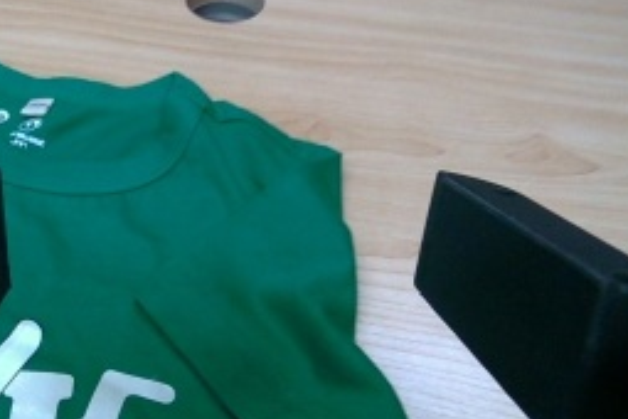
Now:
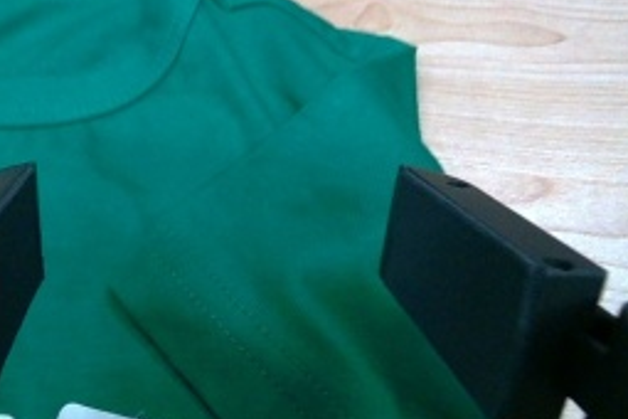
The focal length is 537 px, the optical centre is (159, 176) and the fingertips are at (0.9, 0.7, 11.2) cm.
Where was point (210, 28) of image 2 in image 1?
[206, 134]
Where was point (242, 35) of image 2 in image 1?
[227, 140]
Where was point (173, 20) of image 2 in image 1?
[182, 128]
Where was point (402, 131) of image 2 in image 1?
[328, 209]
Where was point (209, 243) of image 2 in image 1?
[201, 273]
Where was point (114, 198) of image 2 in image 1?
[139, 243]
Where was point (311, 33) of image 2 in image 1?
[273, 140]
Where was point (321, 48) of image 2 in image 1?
[279, 151]
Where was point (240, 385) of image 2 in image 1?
[217, 360]
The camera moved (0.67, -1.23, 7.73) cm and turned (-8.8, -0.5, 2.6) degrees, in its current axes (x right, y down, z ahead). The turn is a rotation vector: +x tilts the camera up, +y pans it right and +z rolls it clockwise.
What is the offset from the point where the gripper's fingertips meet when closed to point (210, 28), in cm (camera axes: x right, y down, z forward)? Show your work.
In image 1: (206, 134)
Lens distortion: small
Without the rotation = (206, 134) rotated by (8.8, 0.5, -2.6) degrees = (208, 47)
Disparity in y = 47 − 28 = 19 px
Pixels from centre = 47 − 176 = -129 px
Depth = (focal length × move down − pixels from centre × move ahead) ÷ disparity = (537 × (-1.23) − (-129) × 7.73) ÷ 19 = (-660.51 − (-997.17)) ÷ 19 = 336.66 ÷ 19 = 17.7 cm
Right of the camera = (x − centre x) × depth ÷ focal length = (210 − 159) × 17.7 ÷ 537 = 1.7 cm
Down from the camera = (y − centre y) × depth ÷ focal length = (28 − 176) × 17.7 ÷ 537 = -4.9 cm
Offset = (right, down, depth) − fingertips = (1.7, -4.9, 17.7) − (0.9, 0.7, 11.2) = (0.8, -5.6, 6.5) cm
Would the fingertips close on that exact spot? no
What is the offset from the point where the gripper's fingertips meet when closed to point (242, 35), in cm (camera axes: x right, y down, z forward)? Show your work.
In image 1: (227, 140)
Lens distortion: small
Without the rotation = (227, 140) rotated by (8.8, 0.5, -2.6) degrees = (230, 52)
Disparity in y = 52 − 35 = 17 px
Pixels from centre = 52 − 176 = -124 px
Depth = (focal length × move down − pixels from centre × move ahead) ÷ disparity = (537 × (-1.23) − (-124) × 7.73) ÷ 17 = (-660.51 − (-958.52)) ÷ 17 = 298.01 ÷ 17 = 17.5 cm
Right of the camera = (x − centre x) × depth ÷ focal length = (242 − 159) × 17.5 ÷ 537 = 2.7 cm
Down from the camera = (y − centre y) × depth ÷ focal length = (35 − 176) × 17.5 ÷ 537 = -4.6 cm
Offset = (right, down, depth) − fingertips = (2.7, -4.6, 17.5) − (0.9, 0.7, 11.2) = (1.8, -5.3, 6.3) cm
Would the fingertips close on that exact spot? no
